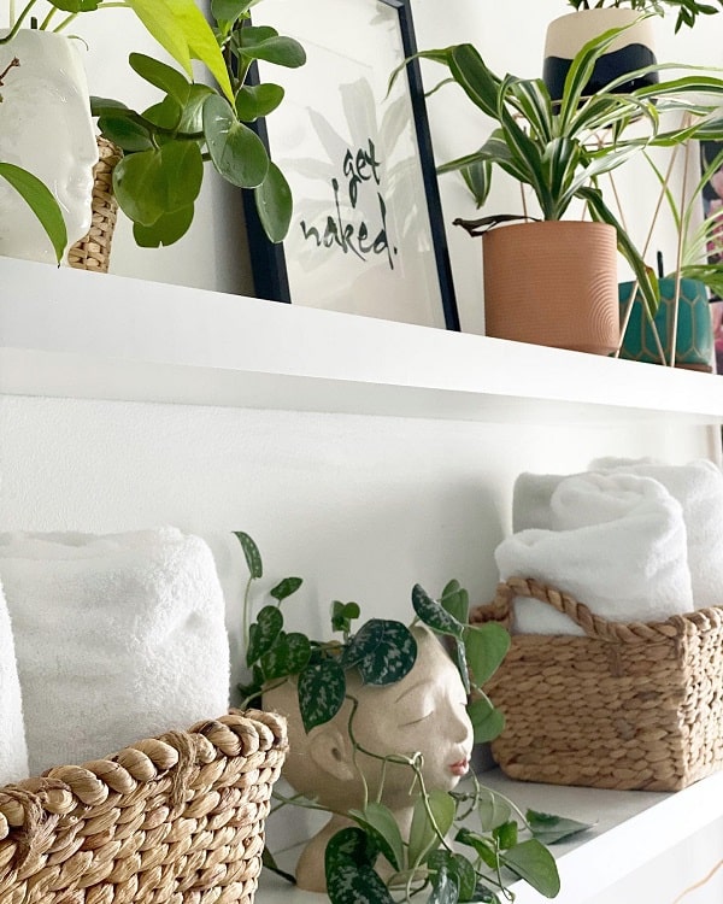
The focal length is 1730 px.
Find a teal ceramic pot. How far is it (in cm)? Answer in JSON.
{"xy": [663, 320], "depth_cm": 200.4}
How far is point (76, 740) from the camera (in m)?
1.15
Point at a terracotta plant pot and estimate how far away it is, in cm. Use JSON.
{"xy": [553, 285], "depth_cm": 171.2}
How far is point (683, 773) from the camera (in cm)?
166.6
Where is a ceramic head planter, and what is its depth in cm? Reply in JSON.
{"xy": [372, 741], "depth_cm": 140.8}
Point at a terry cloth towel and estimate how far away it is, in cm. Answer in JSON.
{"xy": [604, 553], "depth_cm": 166.0}
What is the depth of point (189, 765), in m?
1.11
